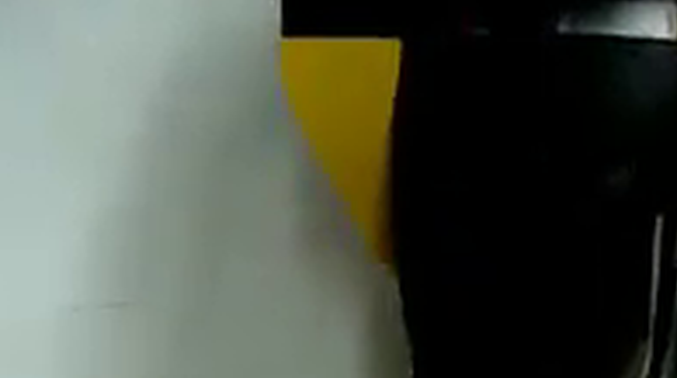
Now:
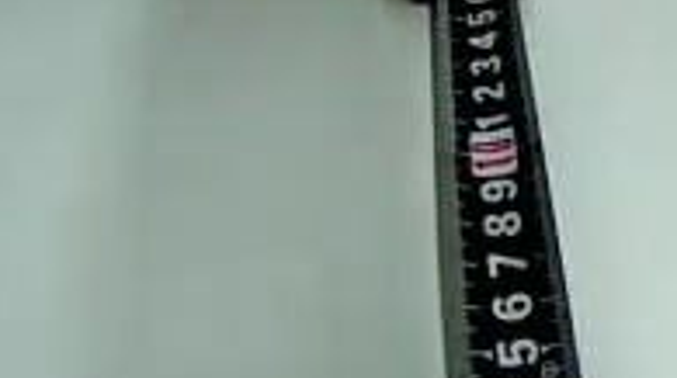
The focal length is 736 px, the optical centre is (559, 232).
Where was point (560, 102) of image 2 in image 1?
out of view
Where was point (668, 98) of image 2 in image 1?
out of view
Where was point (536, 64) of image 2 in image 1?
out of view
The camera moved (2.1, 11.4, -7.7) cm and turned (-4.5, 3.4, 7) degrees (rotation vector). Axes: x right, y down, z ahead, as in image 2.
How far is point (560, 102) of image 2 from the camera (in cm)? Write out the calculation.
In image 1: out of view, so can't triangulate
Estimated depth ≈ 19.1 cm
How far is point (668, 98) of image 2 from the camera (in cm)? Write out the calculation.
In image 1: out of view, so can't triangulate
Estimated depth ≈ 19.2 cm
